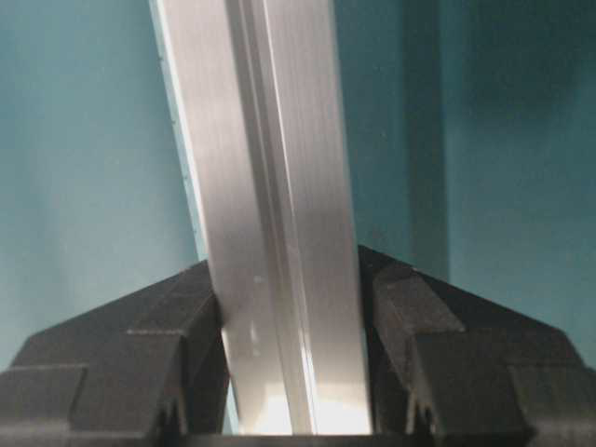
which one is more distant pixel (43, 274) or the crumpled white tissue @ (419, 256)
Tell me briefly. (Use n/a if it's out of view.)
n/a
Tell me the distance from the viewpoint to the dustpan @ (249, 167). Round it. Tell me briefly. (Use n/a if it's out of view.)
n/a
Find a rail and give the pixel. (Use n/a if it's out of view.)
(271, 168)
